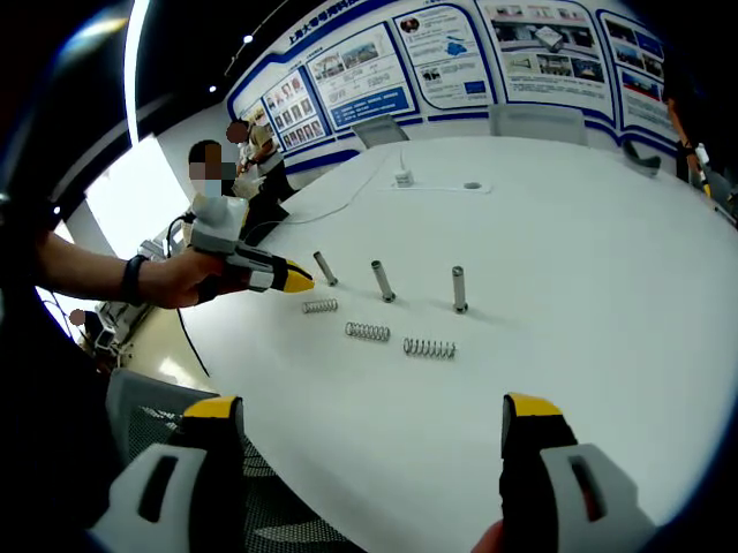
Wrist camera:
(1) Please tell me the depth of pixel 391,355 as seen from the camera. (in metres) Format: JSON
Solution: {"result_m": 0.247}
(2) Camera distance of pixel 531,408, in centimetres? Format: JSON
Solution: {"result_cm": 8.0}
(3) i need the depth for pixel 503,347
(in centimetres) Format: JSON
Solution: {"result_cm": 20.9}
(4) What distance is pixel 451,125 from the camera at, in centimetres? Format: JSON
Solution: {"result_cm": 178.4}
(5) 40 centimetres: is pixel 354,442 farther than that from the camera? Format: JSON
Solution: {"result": false}
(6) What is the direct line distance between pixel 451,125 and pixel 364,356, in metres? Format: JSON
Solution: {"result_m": 2.285}
